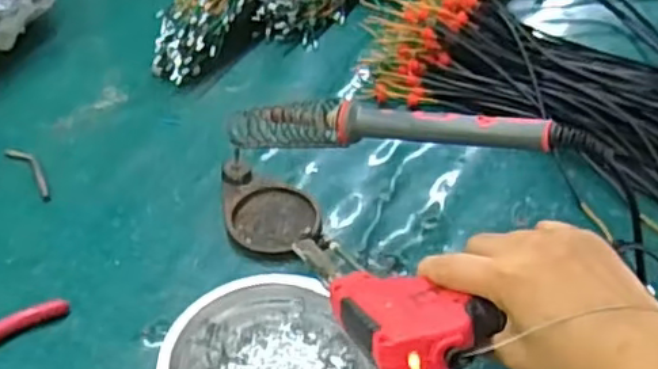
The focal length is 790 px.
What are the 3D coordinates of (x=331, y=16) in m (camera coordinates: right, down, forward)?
(0.003, -0.157, 0.752)

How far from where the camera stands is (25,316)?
0.506m

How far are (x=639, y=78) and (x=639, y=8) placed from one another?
0.546ft

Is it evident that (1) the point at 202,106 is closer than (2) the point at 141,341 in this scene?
No

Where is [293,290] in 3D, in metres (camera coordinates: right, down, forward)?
(-0.022, 0.067, 0.498)

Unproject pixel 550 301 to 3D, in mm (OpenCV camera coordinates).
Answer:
(107, 57, 379)

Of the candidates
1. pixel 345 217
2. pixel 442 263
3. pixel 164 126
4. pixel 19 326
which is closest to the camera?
pixel 442 263

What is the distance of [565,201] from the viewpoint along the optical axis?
0.594m

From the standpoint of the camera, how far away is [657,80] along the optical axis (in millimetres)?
649

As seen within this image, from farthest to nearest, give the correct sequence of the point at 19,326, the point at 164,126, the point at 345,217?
the point at 164,126
the point at 345,217
the point at 19,326

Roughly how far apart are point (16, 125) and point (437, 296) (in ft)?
1.332

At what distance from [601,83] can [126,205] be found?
1.275 ft

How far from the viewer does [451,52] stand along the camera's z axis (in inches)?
26.50

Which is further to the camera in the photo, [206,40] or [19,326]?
[206,40]

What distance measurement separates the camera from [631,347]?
1.192ft

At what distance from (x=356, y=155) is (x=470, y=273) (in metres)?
0.239

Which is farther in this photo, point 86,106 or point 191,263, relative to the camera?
point 86,106

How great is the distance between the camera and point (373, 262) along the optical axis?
21.85 inches

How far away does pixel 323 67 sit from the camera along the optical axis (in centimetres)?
71.9

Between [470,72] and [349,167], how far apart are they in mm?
143

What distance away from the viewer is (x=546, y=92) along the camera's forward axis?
64.4cm

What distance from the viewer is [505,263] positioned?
39.2cm

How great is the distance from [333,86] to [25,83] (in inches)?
10.57
